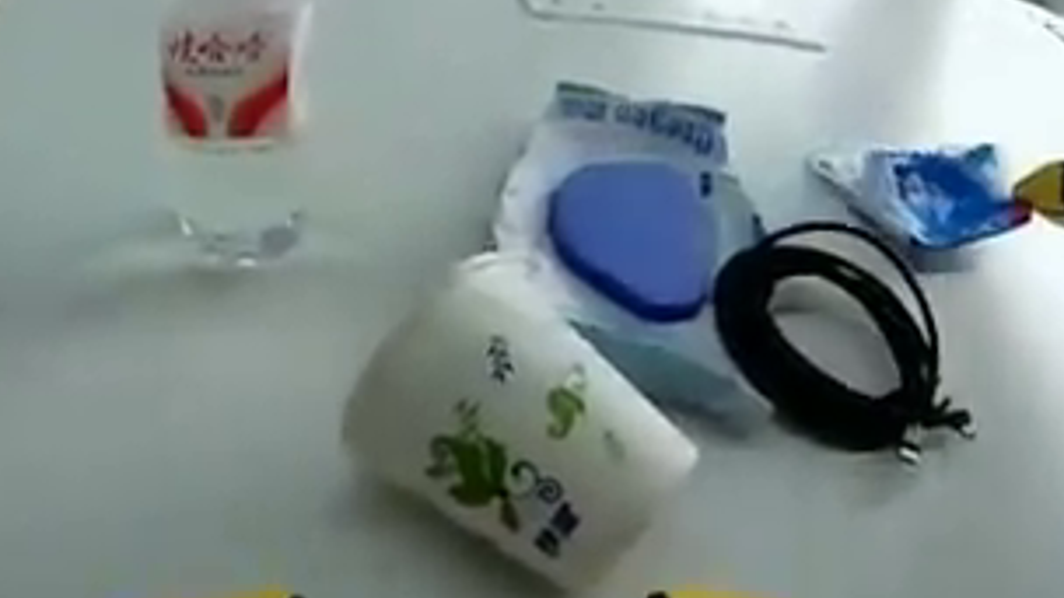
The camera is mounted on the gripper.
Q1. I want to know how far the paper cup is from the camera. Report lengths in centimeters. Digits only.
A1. 18.0

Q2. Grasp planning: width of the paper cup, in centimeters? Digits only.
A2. 7.9

